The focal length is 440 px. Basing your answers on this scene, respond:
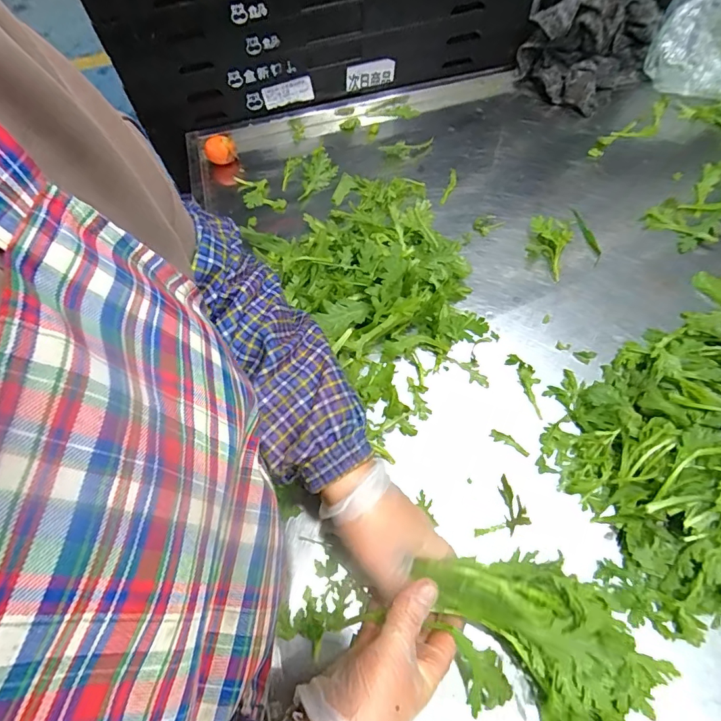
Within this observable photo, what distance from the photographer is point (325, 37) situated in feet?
2.043

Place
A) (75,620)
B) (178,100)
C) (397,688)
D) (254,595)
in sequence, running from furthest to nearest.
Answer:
(178,100) > (397,688) > (254,595) > (75,620)

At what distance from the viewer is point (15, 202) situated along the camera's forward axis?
6.05 inches

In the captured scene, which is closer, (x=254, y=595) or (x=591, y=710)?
(x=254, y=595)

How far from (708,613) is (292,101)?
78.3cm

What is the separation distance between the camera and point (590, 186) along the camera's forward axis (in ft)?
1.992

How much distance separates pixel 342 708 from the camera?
0.253m

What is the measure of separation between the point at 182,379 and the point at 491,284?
0.434 meters

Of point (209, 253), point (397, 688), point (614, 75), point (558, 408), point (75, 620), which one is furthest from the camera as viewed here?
point (614, 75)

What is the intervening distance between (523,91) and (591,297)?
394 mm

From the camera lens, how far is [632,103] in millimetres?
682

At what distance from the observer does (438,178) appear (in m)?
0.636

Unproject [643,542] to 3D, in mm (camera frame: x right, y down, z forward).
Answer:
(244, 157, 389)

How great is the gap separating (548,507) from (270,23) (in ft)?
2.217

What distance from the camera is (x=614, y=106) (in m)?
0.683

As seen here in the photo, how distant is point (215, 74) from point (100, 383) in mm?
632

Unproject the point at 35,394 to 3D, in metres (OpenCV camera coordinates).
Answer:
(-0.102, 0.011, 0.136)

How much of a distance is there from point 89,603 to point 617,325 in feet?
1.771

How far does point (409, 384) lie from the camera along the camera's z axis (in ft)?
1.583

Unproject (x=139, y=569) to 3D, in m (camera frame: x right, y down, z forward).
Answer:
(-0.077, 0.073, 0.152)

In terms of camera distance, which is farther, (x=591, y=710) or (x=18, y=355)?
(x=591, y=710)

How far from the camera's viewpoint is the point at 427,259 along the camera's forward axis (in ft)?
1.692

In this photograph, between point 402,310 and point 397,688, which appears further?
point 402,310
